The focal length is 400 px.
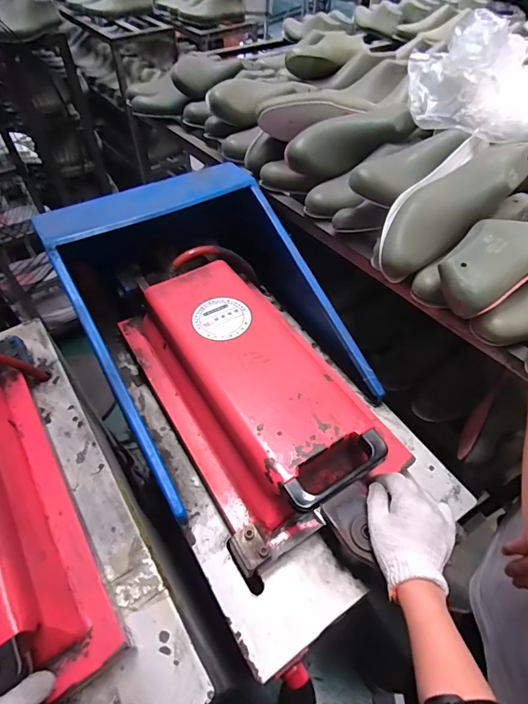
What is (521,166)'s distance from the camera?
564mm

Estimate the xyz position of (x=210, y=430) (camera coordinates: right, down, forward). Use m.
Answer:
(-0.082, 0.120, 0.609)

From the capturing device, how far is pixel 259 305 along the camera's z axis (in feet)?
2.270

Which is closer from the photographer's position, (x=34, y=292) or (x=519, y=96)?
(x=519, y=96)

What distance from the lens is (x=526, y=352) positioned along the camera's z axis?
0.540 meters

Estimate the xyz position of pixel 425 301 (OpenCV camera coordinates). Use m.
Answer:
(0.234, -0.073, 0.583)

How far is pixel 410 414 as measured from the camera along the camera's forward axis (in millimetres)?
742

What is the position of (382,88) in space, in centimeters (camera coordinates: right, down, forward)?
(29.1, -64.7, 98.5)

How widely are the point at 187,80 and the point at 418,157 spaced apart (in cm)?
59.1

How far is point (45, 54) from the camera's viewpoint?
4.633ft

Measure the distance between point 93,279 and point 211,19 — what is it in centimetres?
145.0

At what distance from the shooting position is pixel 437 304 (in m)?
0.571

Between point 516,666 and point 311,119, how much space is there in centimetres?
91.4

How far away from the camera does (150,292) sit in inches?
27.76

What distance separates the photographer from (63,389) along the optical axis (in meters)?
0.733

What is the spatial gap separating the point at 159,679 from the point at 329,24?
1704 millimetres

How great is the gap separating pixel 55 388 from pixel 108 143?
67.98 inches

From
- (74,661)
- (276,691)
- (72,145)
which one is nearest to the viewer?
(74,661)

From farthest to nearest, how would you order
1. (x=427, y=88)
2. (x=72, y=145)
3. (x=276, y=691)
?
(x=72, y=145) → (x=276, y=691) → (x=427, y=88)

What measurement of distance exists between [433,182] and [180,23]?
5.105 feet

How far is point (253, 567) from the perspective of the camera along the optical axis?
505 mm

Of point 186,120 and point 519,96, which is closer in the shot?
point 519,96

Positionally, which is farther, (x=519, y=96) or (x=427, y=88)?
(x=427, y=88)
